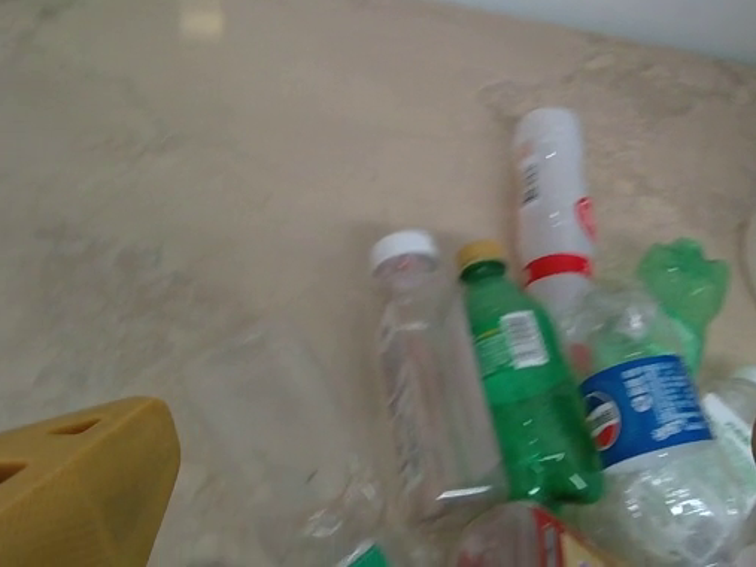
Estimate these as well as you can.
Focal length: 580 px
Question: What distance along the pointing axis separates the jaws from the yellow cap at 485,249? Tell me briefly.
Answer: I'd say 9.9 inches.

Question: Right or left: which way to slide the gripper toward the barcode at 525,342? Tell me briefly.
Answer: Right, I think.

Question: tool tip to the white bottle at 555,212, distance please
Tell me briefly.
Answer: Around 12.4 inches to the white bottle at 555,212.

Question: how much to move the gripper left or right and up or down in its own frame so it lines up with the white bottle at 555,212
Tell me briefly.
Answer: Move the gripper 2.6 inches right and 4.3 inches down.

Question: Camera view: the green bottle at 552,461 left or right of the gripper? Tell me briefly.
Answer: Pretty sure it's right.

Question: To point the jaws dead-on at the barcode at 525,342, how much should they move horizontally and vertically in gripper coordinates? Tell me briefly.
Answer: It's 1.4 inches right and 5.2 inches down.

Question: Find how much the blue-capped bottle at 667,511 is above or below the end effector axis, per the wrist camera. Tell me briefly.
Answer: Roughly 7.9 inches down.

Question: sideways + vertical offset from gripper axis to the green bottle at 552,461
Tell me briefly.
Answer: You'd move 1.8 inches right and 6.5 inches down.

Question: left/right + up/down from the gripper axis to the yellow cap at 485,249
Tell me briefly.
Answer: You'd move 0.7 inches right and 4.6 inches down.

